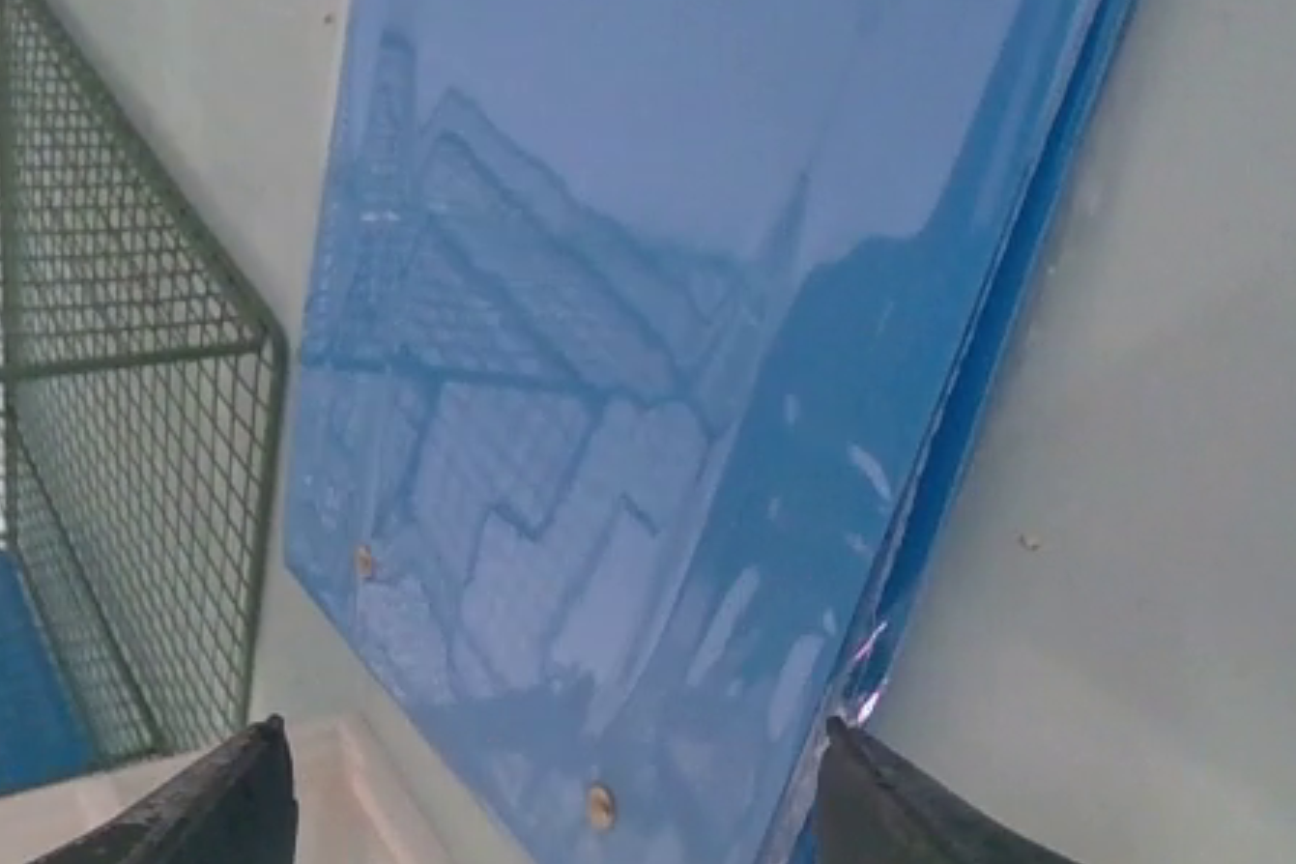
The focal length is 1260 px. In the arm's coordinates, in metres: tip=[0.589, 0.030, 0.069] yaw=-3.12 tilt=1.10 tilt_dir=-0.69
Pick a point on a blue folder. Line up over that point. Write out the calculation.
Blue folder: pixel (714, 117)
Spot straight below the gripper: (808, 681)
Offset right in the image ≈ -0.023 m
Offset up in the image ≈ 0.075 m
Image right, in the arm's axes = (cos(yaw), sin(yaw)) = (cos(-3.12), sin(-3.12)) = (-1.000, -0.022)
Image up, in the arm's axes = (-sin(yaw), cos(yaw)) = (0.022, -1.000)
Move = offset right × image right + offset up × image up = -0.023 × (-1.000, -0.022) + 0.075 × (0.022, -1.000) = (0.025, -0.074) m
Goal = tip + move = (0.589, 0.030) + (0.025, -0.074) = (0.614, -0.044) m
Length of the move = √(0.025² + (-0.074)²) = 0.078 m
Lined up before the move (within 0.02 m)? 0.078 ≥ 0.02, so no
